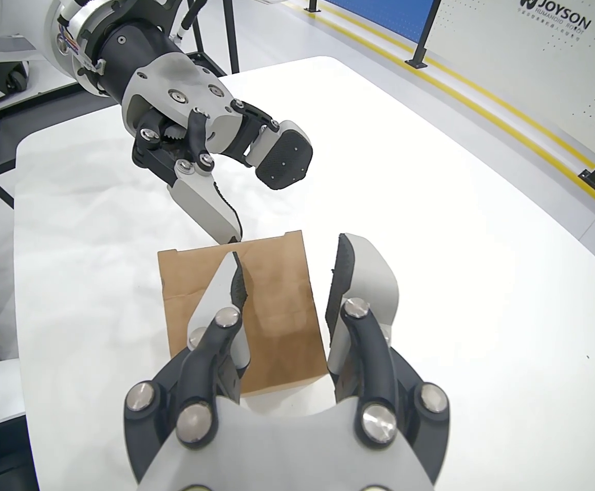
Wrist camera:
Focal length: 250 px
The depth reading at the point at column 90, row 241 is 261 millimeters.
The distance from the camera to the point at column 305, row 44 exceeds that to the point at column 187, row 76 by 1812 millimeters.
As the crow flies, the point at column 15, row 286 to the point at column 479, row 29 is 2330 millimeters.
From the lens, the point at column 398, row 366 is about 79 millimeters away.
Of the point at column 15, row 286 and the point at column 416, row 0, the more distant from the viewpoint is the point at column 416, row 0.
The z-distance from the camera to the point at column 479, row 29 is 1432 millimeters.
